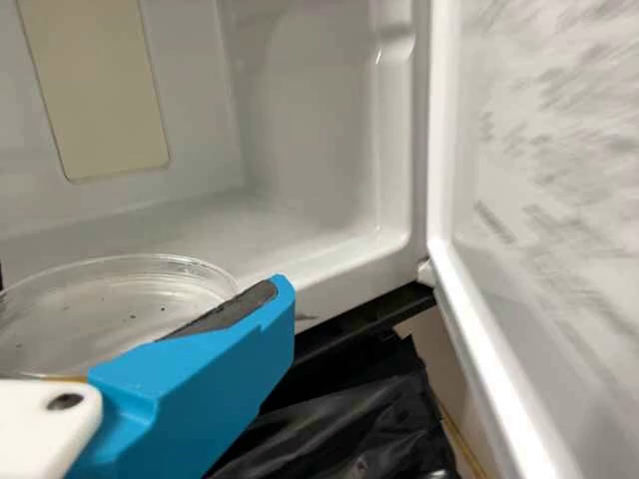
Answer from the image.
Find the real distance, not the image one, between point (283, 63) and point (293, 153).
3 inches
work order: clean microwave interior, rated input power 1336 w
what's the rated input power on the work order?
1336 w
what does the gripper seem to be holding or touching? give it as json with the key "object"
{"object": "clear round dish"}
How far does the camera sit from point (293, 153)?
15 inches
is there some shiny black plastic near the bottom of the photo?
yes, there is
how far away is the open incubator at (309, 89) from the camera in this shot
14 inches
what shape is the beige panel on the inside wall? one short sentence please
it looks like a rectangle with rounded corners.
How far does the open incubator at (309, 89) sit from point (433, 85)?
4 inches
